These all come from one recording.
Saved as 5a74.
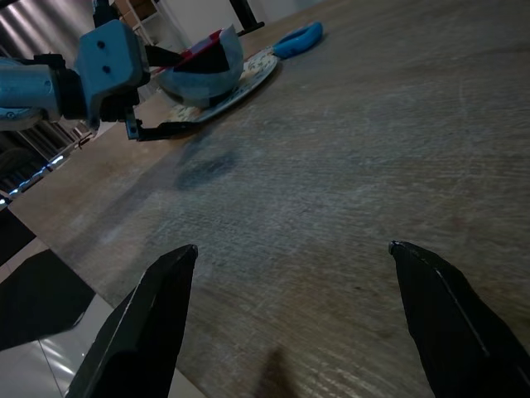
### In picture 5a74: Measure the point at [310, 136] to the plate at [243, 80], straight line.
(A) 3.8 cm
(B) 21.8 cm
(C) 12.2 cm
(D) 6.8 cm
B

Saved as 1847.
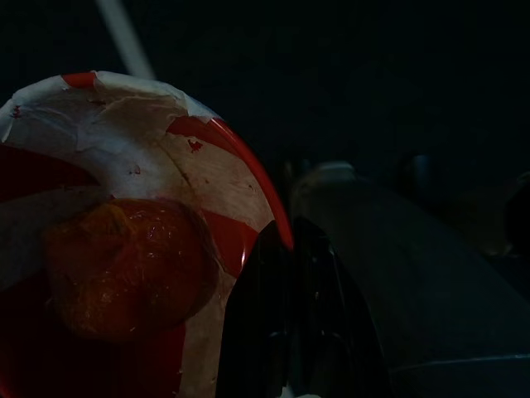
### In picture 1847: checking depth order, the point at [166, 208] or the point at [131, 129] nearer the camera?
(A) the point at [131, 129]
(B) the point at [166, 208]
A

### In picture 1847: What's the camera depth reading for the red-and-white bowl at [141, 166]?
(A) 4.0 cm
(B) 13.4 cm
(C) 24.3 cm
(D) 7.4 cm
B

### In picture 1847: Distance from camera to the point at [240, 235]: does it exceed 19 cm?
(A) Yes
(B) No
B

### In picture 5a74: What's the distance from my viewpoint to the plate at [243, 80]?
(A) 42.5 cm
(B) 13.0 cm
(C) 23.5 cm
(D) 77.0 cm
A

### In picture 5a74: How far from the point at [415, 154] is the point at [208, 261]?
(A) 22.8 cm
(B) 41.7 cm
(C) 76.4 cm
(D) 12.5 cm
D

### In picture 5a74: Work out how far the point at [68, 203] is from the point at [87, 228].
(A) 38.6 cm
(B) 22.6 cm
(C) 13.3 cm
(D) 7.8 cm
C

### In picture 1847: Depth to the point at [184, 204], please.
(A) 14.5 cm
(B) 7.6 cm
A

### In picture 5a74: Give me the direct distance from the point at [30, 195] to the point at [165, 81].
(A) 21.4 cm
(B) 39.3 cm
B

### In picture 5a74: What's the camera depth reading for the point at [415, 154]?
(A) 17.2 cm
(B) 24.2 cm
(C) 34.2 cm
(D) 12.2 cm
A

